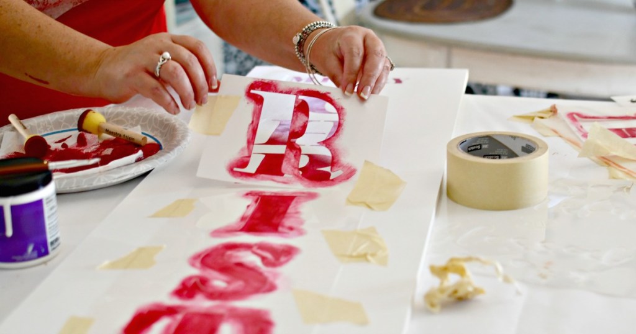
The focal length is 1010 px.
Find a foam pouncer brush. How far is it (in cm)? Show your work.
Location: (107, 128)
Edge pixels: (79, 118), (147, 142)
Span in the image = √((147 − 79)² + (142 − 118)²) = 72 px
Actual span ≈ 8.2 cm
Distance from the camera = focal length × actual span ÷ span in the image = 1010 × 8.2 ÷ 72 = 115.0 cm
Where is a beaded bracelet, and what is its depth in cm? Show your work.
Location: (303, 38)
Edge pixels: (298, 59), (317, 21)
Span in the image = √((317 − 298)² + (59 − 21)²) = 42 px
Actual span ≈ 5.4 cm
Distance from the camera = focal length × actual span ÷ span in the image = 1010 × 5.4 ÷ 42 = 129.9 cm
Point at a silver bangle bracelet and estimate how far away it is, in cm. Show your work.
Location: (309, 53)
Edge pixels: (312, 81), (320, 31)
Span in the image = √((320 − 312)² + (81 − 31)²) = 51 px
Actual span ≈ 6.3 cm
Distance from the camera = focal length × actual span ÷ span in the image = 1010 × 6.3 ÷ 51 = 124.8 cm
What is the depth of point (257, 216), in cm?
101.4
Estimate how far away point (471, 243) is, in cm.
97.9
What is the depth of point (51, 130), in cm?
119.0
